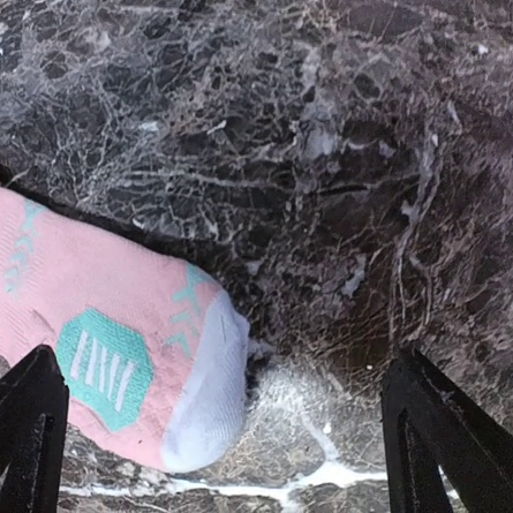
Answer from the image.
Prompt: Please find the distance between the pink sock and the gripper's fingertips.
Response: 7.5 centimeters

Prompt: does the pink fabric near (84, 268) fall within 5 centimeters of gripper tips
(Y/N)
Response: N

